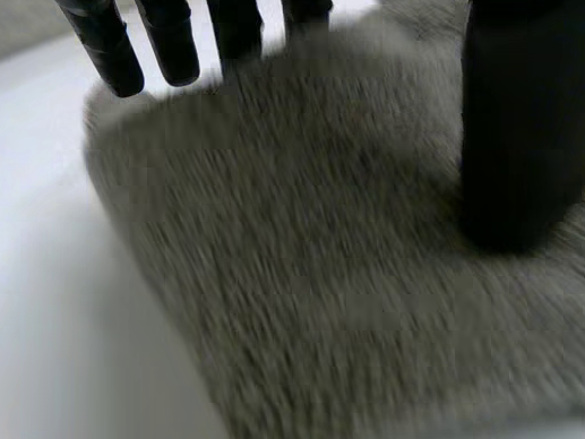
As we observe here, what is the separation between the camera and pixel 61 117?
1.111ft

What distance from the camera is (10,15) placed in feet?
1.833

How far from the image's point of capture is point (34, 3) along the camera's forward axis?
0.577m

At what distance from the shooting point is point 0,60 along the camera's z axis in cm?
55.5

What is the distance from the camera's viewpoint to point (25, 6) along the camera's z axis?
1.869ft
